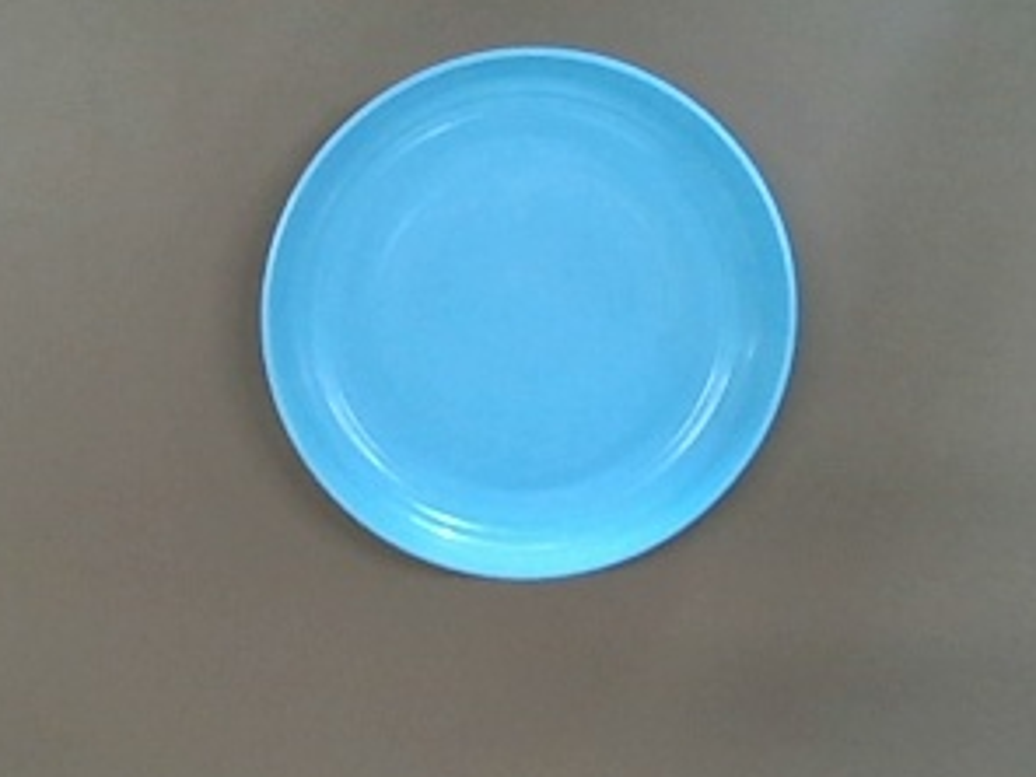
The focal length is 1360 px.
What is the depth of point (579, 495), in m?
0.53
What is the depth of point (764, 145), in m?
0.51
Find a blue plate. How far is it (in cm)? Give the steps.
Pixel: (533, 264)
Endpoints: (264, 313), (796, 313)
Apparent span = 796 - 264 = 532 px
Real span ≈ 20.1 cm
Depth = focal length · real span / apparent span = 1360 · 20.1 / 532 = 51.4 cm
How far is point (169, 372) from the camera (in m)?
0.54
